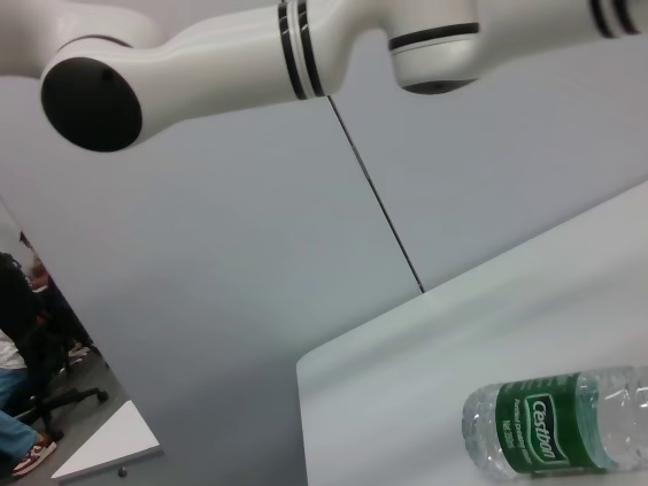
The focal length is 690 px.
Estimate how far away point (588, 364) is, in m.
0.56
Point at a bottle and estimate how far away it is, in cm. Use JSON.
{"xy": [611, 418], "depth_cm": 40.7}
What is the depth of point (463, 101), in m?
0.86
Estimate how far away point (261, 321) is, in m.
0.88
